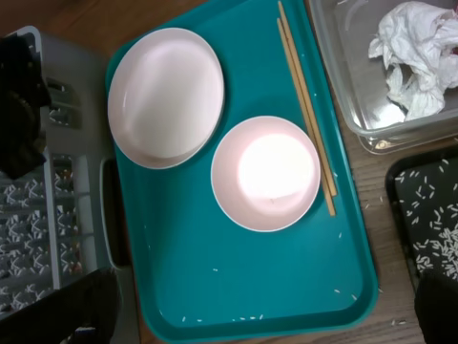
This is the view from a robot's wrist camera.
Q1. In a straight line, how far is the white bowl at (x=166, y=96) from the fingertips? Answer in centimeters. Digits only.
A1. 38.1

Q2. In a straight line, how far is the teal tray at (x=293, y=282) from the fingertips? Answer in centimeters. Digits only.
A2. 27.5

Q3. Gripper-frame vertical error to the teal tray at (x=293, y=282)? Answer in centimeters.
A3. 19.1 down

